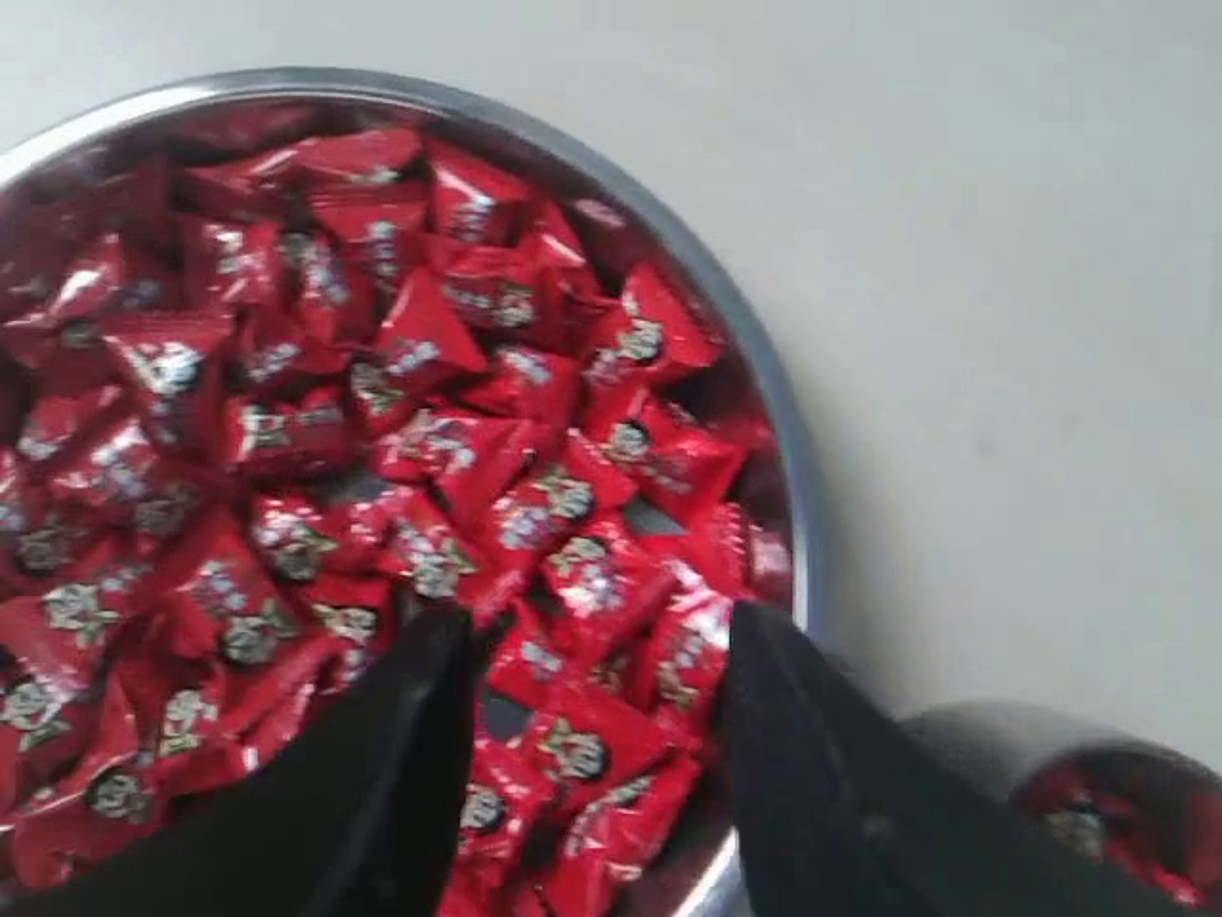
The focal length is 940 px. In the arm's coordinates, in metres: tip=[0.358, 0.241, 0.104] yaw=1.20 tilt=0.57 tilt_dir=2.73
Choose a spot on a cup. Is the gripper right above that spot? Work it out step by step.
Cup: at (1070, 793)
Going straight down, the gripper lands at: (585, 648)
Gap right in the image ≈ 0.098 m
Gap up in the image ≈ -0.026 m
Image right, in the arm's axes = (cos(yaw), sin(yaw)) = (cos(1.20), sin(1.20)) = (0.362, 0.932)
Image up, in the arm's axes = (-sin(yaw), cos(yaw)) = (-0.932, 0.362)
Move = gap right · image right + gap up · image up = 0.098 · (0.362, 0.932) + (-0.026) · (-0.932, 0.362) = (0.060, 0.082) m
New position = tip + move = (0.358, 0.241) + (0.060, 0.082) = (0.418, 0.323) m
Distance to move = √(0.060² + 0.082²) = 0.102 m
Lined up (within 0.02 m)? 0.102 ≥ 0.02, so no
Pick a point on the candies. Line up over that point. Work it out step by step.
Candies: at (382, 440)
Going straight down, the gripper lands at: (585, 648)
Gap right in the image ≈ -0.053 m
Gap up in the image ≈ 0.051 m
Image right, in the arm's axes = (cos(yaw), sin(yaw)) = (cos(1.20), sin(1.20)) = (0.362, 0.932)
Image up, in the arm's axes = (-sin(yaw), cos(yaw)) = (-0.932, 0.362)
Move = gap right · image right + gap up · image up = -0.053 · (0.362, 0.932) + 0.051 · (-0.932, 0.362) = (-0.067, -0.031) m
New position = tip + move = (0.358, 0.241) + (-0.067, -0.031) = (0.291, 0.210) m
Distance to move = √((-0.067)² + (-0.031)²) = 0.074 m
Lined up to begin with (within 0.02 m)? 0.074 ≥ 0.02, so no
